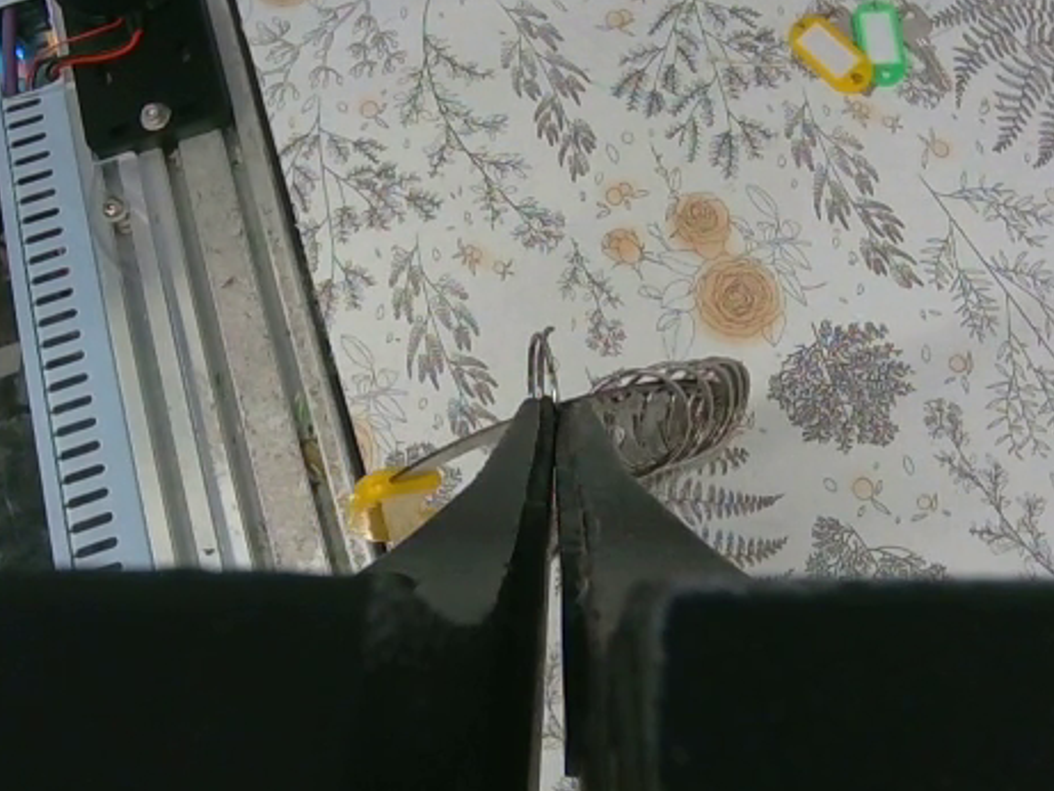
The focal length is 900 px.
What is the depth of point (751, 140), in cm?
43.3
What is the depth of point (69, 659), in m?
0.032
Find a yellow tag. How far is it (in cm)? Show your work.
Pixel: (817, 42)
Opposite edges: (797, 22), (865, 90)
Span in pixels = √((865 - 797)² + (90 - 22)²) = 96 px
True span ≈ 4.9 cm
Depth = focal length · true span / span in pixels = 900 · 4.9 / 96 = 45.9 cm
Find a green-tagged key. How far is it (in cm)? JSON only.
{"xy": [879, 19], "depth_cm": 45.1}
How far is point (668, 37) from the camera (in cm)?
45.4
